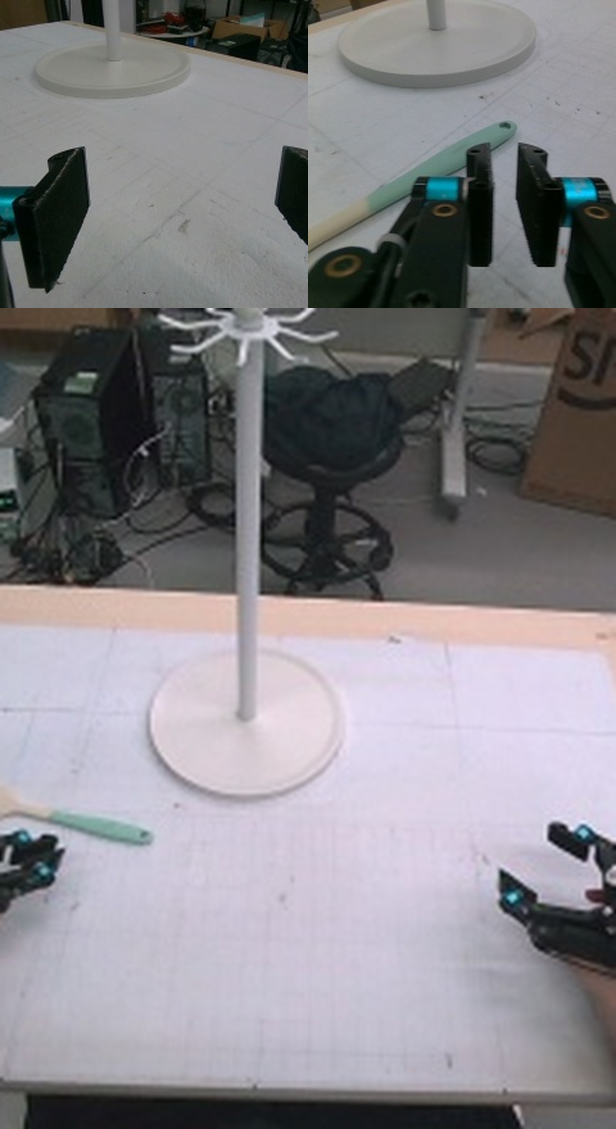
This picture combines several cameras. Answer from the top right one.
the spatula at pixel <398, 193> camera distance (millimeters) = 156
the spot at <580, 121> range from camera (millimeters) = 196
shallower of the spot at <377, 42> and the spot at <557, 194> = spot at <557, 194>
